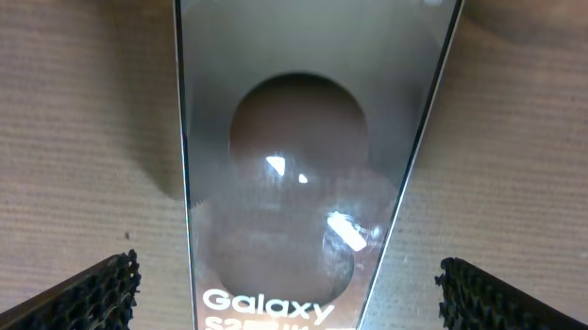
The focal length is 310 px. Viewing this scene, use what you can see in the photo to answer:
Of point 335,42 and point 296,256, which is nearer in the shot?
point 335,42

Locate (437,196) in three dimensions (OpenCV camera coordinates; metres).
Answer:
(0.056, 0.012, 0.120)

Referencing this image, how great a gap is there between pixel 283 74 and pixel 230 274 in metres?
0.085

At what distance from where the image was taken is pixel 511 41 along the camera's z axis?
3.71 inches

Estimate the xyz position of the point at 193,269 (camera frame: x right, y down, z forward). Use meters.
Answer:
(-0.042, 0.044, 0.128)

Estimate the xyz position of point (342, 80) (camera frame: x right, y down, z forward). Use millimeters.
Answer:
(14, -25, 92)

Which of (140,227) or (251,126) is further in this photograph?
(140,227)

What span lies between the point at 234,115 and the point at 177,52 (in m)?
0.025

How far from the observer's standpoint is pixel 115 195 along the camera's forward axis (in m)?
0.121

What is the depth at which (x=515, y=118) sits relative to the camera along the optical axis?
10.5cm

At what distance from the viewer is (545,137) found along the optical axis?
0.108m

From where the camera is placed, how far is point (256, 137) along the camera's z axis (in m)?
0.100

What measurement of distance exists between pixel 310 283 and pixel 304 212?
37 mm

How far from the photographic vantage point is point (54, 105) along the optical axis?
0.343 ft

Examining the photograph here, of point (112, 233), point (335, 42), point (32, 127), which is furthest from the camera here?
point (112, 233)

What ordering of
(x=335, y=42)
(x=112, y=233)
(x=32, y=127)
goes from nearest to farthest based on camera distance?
(x=335, y=42)
(x=32, y=127)
(x=112, y=233)

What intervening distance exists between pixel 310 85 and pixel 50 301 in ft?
0.274

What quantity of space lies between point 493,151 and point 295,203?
0.244 feet

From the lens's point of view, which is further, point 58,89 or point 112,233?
point 112,233

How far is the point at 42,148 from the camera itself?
112 mm

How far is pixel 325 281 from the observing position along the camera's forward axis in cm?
12.9

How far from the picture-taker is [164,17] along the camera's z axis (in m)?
0.092

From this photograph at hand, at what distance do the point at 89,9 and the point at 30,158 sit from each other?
0.202ft
